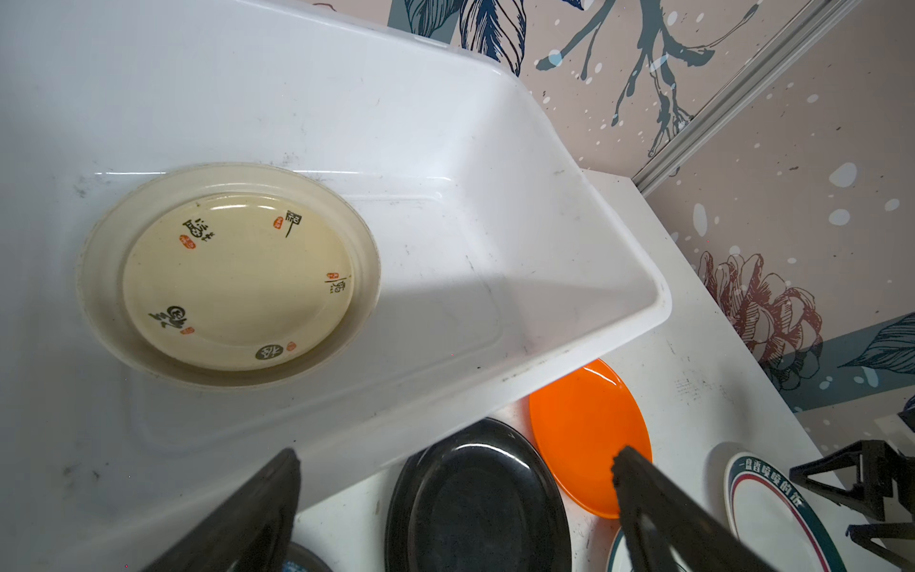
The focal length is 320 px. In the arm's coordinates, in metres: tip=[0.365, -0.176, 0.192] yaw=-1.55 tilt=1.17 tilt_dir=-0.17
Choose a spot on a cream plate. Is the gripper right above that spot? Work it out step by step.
Cream plate: pixel (232, 277)
Where the gripper would land: (348, 513)
Offset right in the image ~ -0.121 m
Offset up in the image ~ 0.145 m
Image right, in the arm's axes = (cos(yaw), sin(yaw)) = (cos(-1.55), sin(-1.55)) = (0.021, -1.000)
Image up, in the arm's axes = (-sin(yaw), cos(yaw)) = (1.000, 0.021)
Move = offset right * image right + offset up * image up = -0.121 * (0.021, -1.000) + 0.145 * (1.000, 0.021) = (0.142, 0.124) m
Goal = tip + move = (0.365, -0.176) + (0.142, 0.124) = (0.507, -0.052) m
Distance to move = sqrt(0.142**2 + 0.124**2) = 0.189 m
Lined up (within 0.02 m)? 0.189 >= 0.02, so no
